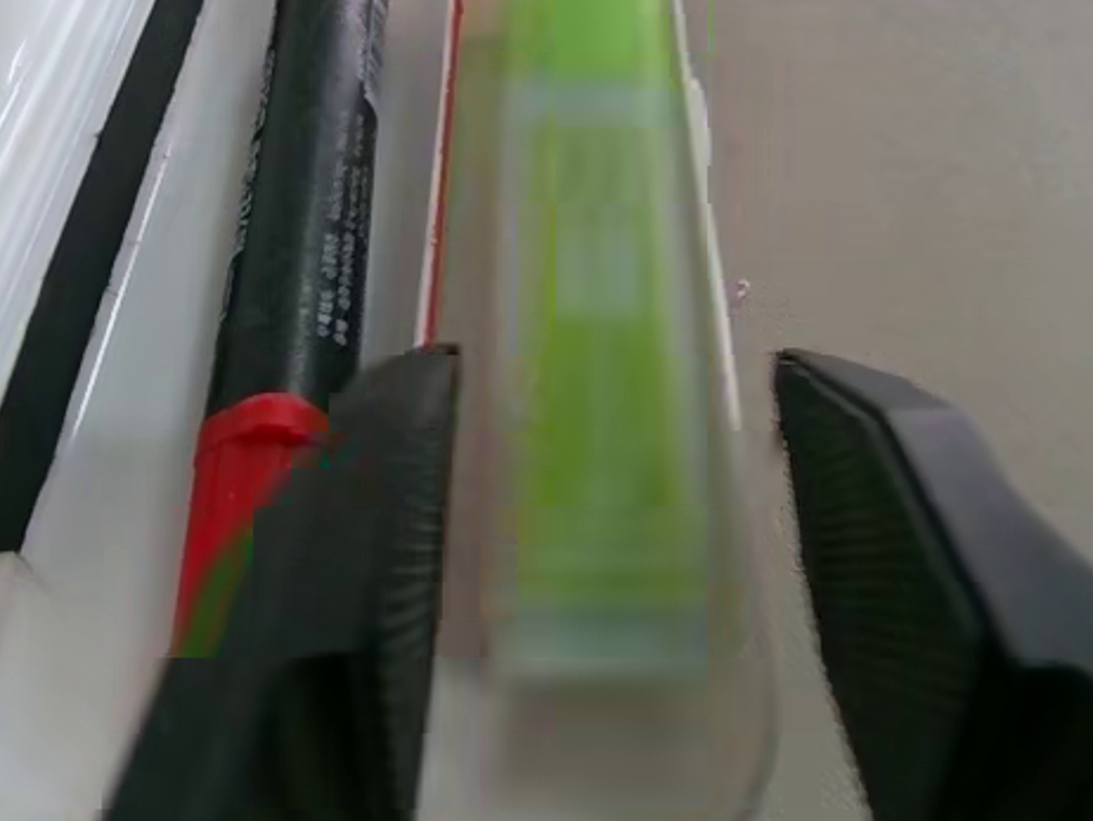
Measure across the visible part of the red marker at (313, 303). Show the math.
Real size ≈ 1.7 cm
Edge pixels: (226, 289), (362, 312)
Size in pixels = √((362 − 226)² + (312 − 289)²) = 138 px
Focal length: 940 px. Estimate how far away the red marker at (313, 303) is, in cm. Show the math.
Depth = focal length × real size ÷ size in pixels = 940 × 1.7 ÷ 138 = 11.6 cm
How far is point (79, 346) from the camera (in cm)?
12.7
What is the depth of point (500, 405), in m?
0.118
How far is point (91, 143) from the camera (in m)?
0.138
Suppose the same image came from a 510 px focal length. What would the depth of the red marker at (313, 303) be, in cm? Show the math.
Depth = focal length × real size ÷ size in pixels = 510 × 1.7 ÷ 138 = 6.3 cm
